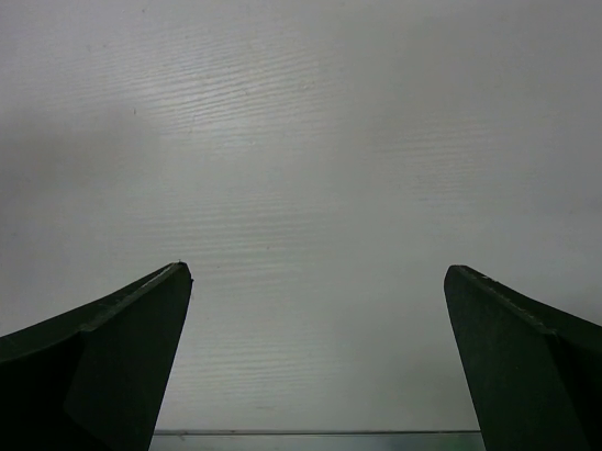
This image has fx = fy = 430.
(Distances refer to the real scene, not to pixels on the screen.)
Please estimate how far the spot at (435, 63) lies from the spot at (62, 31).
10.0 in

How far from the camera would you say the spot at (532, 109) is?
9.7 in

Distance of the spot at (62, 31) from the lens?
11.8 in

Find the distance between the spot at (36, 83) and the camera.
12.0 in

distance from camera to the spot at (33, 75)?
12.0 in

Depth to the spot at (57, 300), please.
12.3 in

